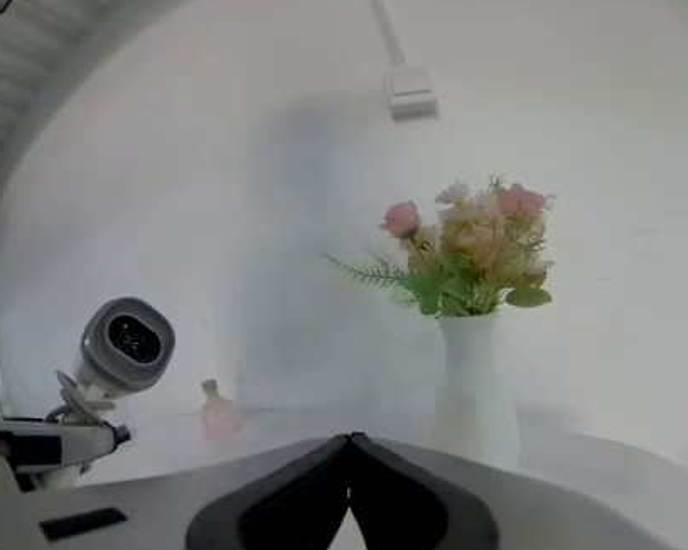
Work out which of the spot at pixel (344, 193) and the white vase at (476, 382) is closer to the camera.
the white vase at (476, 382)
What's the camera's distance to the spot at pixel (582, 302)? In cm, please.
37.3 cm
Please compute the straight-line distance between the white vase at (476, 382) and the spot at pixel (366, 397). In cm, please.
30.3 cm
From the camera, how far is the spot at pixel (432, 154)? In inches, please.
16.9 in
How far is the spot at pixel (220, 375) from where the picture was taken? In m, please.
0.515 m
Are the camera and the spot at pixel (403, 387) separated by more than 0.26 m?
yes
